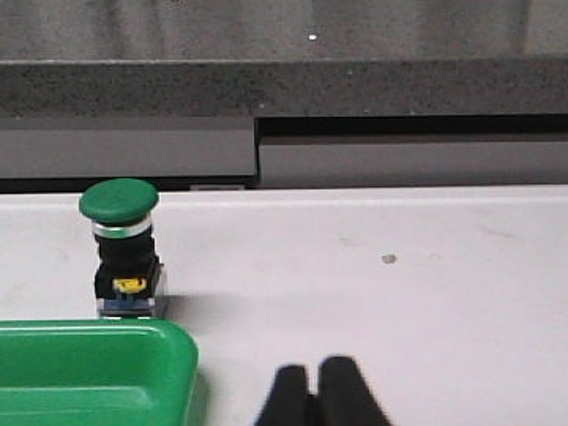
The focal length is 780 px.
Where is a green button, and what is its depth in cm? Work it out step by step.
Position in the image: (119, 201)
Edges: (79, 201), (156, 201)
Apparent span = 156 − 79 = 77 px
Real span ≈ 3.7 cm
Depth = focal length × real span / apparent span = 780 × 3.7 / 77 = 37.5 cm
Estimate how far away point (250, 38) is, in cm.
54.7
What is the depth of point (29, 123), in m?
0.534
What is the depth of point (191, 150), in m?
0.549
